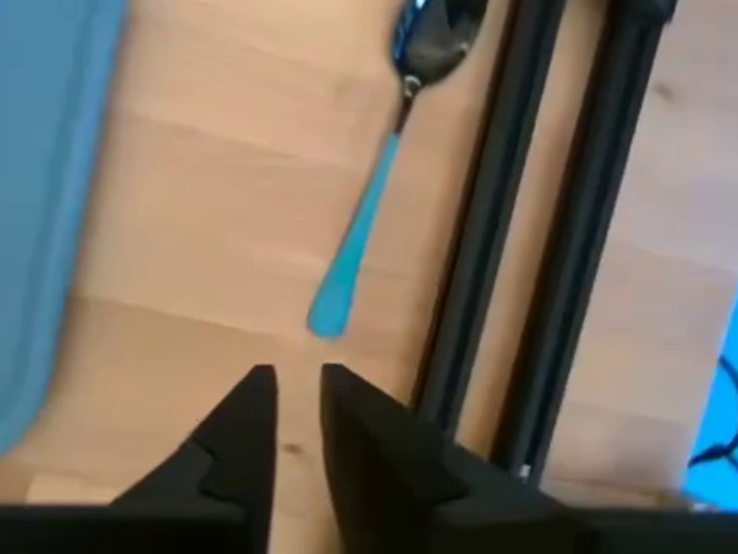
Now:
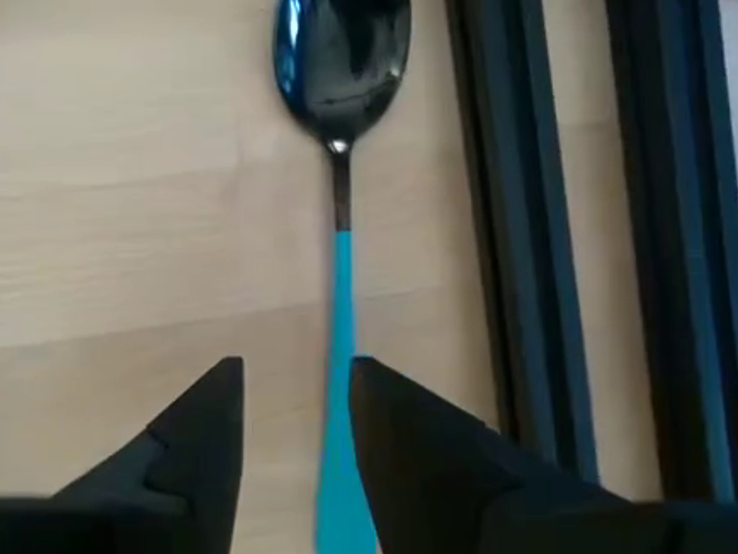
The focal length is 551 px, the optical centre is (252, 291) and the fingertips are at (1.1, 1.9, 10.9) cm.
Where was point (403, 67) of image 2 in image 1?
[469, 49]
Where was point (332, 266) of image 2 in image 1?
[381, 155]
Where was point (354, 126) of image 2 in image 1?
[427, 77]
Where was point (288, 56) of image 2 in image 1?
[408, 17]
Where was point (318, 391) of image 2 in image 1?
[339, 236]
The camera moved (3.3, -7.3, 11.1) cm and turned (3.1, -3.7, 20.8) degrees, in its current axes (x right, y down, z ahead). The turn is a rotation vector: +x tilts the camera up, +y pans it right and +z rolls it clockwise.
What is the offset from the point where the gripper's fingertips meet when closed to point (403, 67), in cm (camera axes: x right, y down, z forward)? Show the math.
In image 1: (469, 49)
Lens distortion: too large to triangulate
Depth by eye ≈ 17.8 cm
Right of the camera = (x - centre x) * depth / focal length = (403 - 252) * 17.8 / 551 = 4.9 cm
Down from the camera = (y - centre y) * depth / focal length = (67 - 291) * 17.8 / 551 = -7.2 cm
From the fingertips = (right, down, depth) - fingertips = (4.9, -7.2, 17.8) - (1.1, 1.9, 10.9) = (3.8, -9.1, 6.9) cm
Between the fingers? no
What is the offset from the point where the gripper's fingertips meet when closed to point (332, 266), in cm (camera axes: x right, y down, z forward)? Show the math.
In image 1: (381, 155)
Lens distortion: small
Corrected for the turn = (381, 155) rotated by (-3.1, 3.7, -20.8) degrees = (364, 141)
Disparity in y = 141 - 266 = -125 px
Pixels from centre = 141 - 291 = -150 px
Depth = (focal length * move down - pixels from centre * move ahead) / disparity = (551 * (-7.3) - (-150) * 11.1) / (-125) = (-4022.3 - (-1665)) / (-125) = -2357.3 / (-125) = 18.9 cm
Right of the camera = (x - centre x) * depth / focal length = (332 - 252) * 18.9 / 551 = 2.7 cm
Down from the camera = (y - centre y) * depth / focal length = (266 - 291) * 18.9 / 551 = -0.9 cm
From the fingertips = (right, down, depth) - fingertips = (2.7, -0.9, 18.9) - (1.1, 1.9, 10.9) = (1.6, -2.8, 8.0) cm
Between the fingers? no
